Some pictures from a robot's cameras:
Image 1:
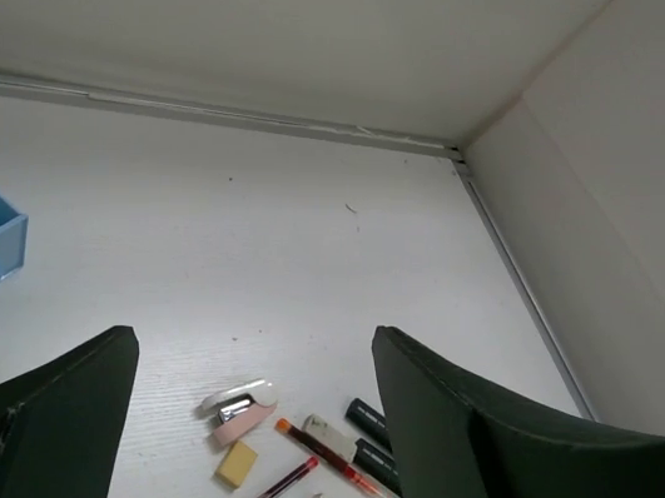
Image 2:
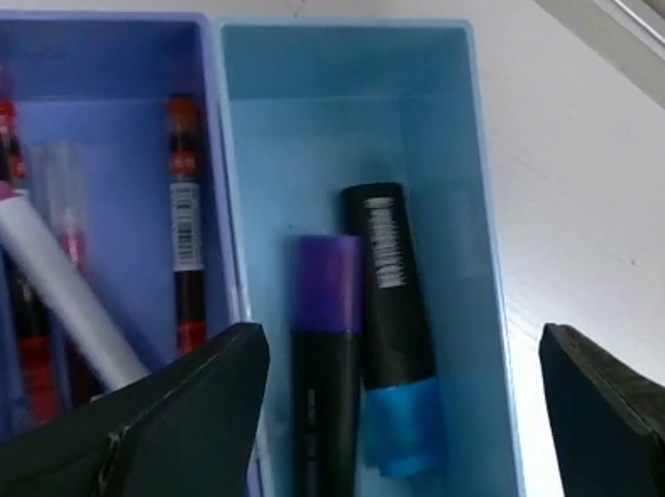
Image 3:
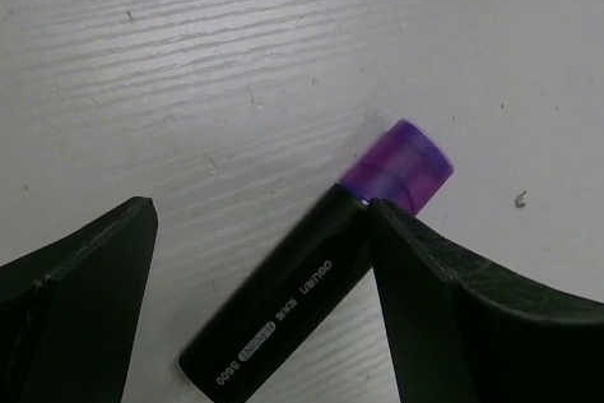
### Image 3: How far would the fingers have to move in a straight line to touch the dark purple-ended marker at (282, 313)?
3.2 cm

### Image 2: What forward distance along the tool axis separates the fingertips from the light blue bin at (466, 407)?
2.0 cm

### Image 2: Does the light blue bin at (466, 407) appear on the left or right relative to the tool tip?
right

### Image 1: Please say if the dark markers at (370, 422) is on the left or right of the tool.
right

